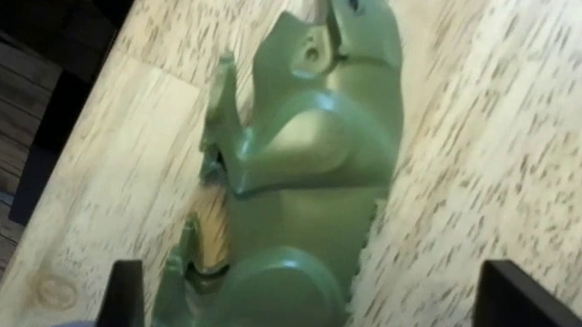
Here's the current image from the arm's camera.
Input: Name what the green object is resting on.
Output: A light wooden surface
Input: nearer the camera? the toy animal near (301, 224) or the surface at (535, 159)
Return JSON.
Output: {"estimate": "toy animal near (301, 224)"}
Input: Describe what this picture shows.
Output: A green plastic toy animal lies on a light wooden surface, with the dark tips of a gripper visible at the bottom of the view.
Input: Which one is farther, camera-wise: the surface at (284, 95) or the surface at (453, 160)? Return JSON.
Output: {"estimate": "surface at (453, 160)"}
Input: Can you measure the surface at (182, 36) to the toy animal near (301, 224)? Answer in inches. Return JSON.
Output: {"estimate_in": 3.3}
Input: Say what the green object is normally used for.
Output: Playing with
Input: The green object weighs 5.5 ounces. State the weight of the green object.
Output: The green object weighs 5.5 ounces.
